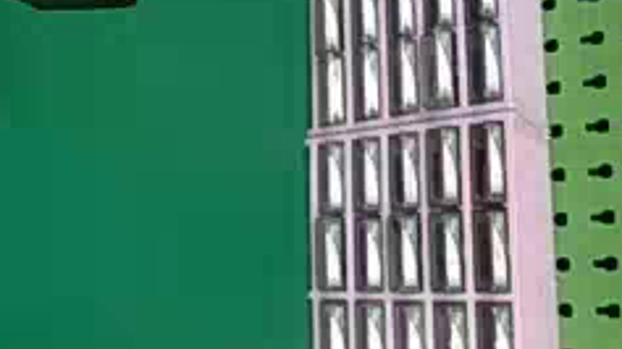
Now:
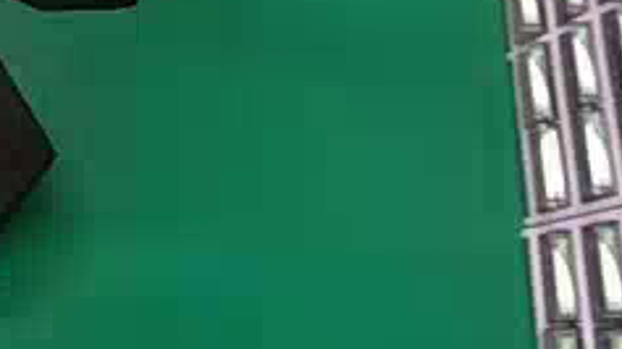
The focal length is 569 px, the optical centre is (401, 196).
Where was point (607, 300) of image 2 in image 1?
[366, 196]
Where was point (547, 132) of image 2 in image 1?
[333, 60]
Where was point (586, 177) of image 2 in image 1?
[360, 100]
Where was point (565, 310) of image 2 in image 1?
[334, 204]
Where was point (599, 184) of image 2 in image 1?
[369, 108]
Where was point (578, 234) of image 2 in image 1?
[350, 146]
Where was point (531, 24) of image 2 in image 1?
out of view
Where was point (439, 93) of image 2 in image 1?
[247, 12]
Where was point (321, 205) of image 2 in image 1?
[139, 97]
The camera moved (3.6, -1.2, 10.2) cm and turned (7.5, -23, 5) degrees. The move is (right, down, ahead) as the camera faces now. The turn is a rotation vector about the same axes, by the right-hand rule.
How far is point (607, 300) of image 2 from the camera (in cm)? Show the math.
In image 1: (366, 196)
Lens distortion: small
Without the rotation = (366, 196) rotated by (-7.5, 23, -5) degrees = (607, 267)
Parallax in y = 267 − 300 = -33 px
Pixels from centre = 267 − 196 = 71 px
Depth = (focal length × move down − pixels from centre × move ahead) / parallax = (569 × (-1.2) − 71 × 10.2) / (-33) = (-682.8 − 724.2) / (-33) = -1407 / (-33) = 42.6 cm
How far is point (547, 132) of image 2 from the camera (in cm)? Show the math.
In image 1: (333, 60)
Lens distortion: small
Without the rotation = (333, 60) rotated by (-7.5, 23, -5) degrees = (556, 131)
Parallax in x = 556 − 547 = 9 px, too small to triangulate
Depth ≈ 48.5 cm
